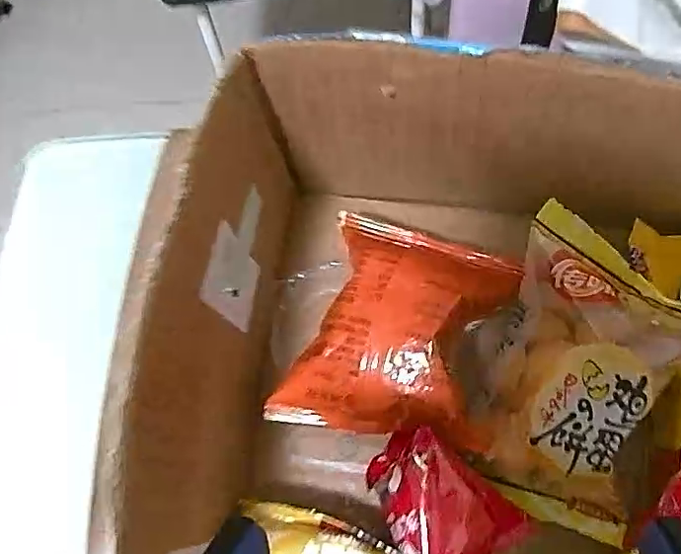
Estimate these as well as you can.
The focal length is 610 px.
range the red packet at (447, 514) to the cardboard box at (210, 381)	97 mm
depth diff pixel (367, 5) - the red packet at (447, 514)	1080 mm
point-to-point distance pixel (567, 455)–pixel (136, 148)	277 mm
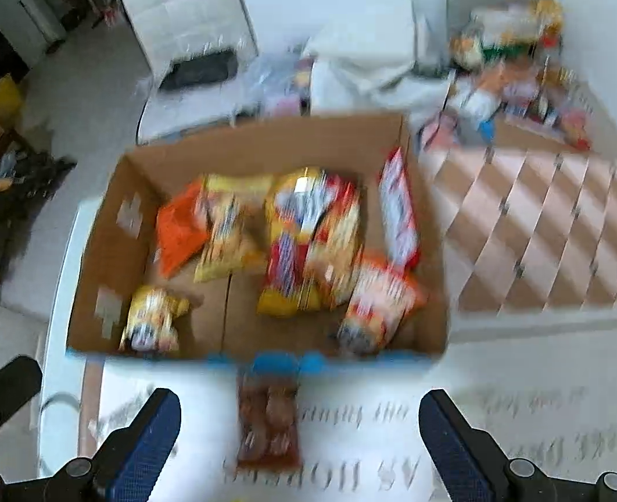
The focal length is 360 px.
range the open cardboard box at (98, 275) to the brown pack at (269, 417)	238 mm
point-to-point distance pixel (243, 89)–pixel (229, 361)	982 mm
